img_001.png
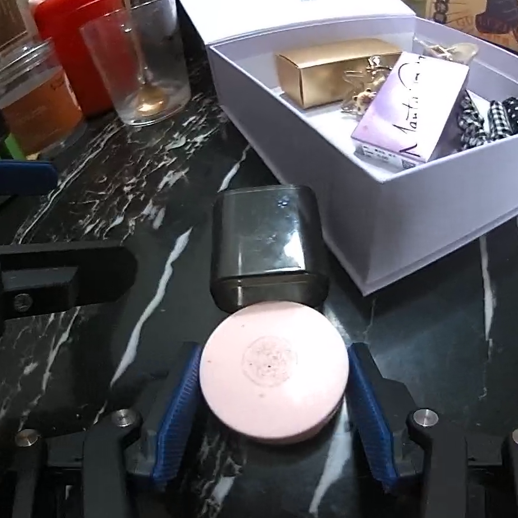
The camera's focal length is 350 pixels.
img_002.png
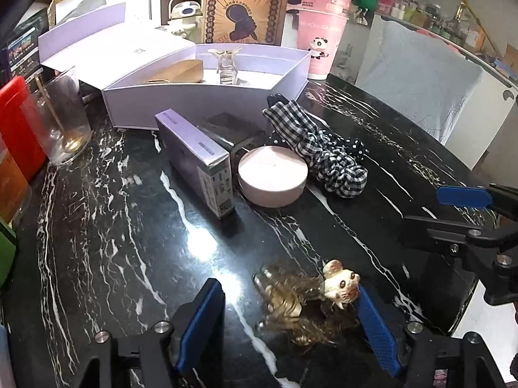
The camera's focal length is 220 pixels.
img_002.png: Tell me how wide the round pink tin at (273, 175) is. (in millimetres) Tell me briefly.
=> 48 mm or so.
